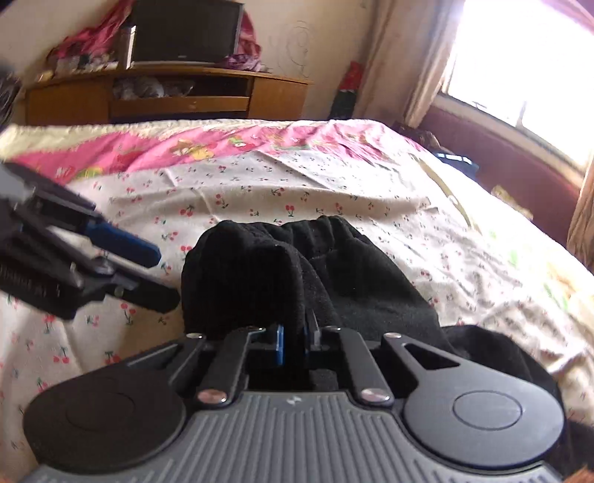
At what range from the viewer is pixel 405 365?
0.214ft

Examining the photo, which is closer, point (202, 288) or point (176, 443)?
point (176, 443)

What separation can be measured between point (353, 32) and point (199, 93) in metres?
1.640

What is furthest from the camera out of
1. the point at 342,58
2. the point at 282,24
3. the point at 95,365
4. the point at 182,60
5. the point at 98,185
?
the point at 342,58

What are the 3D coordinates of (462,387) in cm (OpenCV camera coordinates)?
(4.0, 3.3, 5.0)

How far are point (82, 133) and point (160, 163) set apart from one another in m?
0.275

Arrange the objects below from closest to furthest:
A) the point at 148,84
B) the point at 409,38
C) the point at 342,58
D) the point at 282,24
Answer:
the point at 148,84 < the point at 282,24 < the point at 409,38 < the point at 342,58

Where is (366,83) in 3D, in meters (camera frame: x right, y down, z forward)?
(0.613, -1.368, 1.923)

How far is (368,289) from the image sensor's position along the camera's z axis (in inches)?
9.34

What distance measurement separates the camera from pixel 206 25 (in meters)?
1.037

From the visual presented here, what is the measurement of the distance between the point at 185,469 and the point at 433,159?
1169 mm

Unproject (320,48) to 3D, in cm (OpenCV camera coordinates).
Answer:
(22.4, -156.2, 173.3)

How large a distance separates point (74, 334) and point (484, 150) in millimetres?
2194

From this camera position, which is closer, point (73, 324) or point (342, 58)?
point (73, 324)

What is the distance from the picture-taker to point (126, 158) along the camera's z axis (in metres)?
0.404

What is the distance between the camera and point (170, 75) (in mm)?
923

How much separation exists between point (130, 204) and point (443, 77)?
2.240 m

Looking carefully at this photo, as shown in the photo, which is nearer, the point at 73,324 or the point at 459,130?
the point at 73,324

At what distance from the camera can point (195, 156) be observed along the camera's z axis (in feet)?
1.447

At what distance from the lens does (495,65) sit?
4.584 feet

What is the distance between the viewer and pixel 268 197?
342mm

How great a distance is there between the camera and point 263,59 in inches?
59.89

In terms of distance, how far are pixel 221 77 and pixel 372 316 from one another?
1.247 meters
